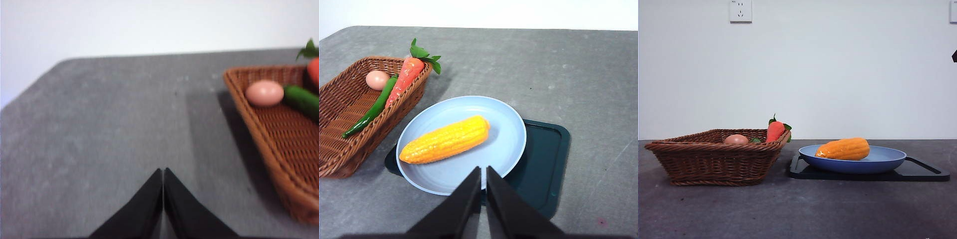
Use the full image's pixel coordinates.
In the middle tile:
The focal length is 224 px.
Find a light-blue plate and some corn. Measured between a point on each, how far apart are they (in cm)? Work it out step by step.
Light-blue plate: at (511, 130), depth ≈ 36.3 cm
Corn: at (446, 140), depth ≈ 31.8 cm
Difference in the image plane ≈ 9.8 cm
Depth difference = 36.3 - 31.8 = 4.5 cm
Distance = √(difference in the image plane² + depth difference²) = √(9.8² + 4.5²) = 10.8 cm
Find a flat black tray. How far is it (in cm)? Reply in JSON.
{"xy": [546, 164], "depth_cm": 32.2}
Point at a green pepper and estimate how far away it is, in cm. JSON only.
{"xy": [371, 112], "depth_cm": 42.7}
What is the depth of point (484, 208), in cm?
29.1
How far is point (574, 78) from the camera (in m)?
0.464
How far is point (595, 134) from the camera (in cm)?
35.4
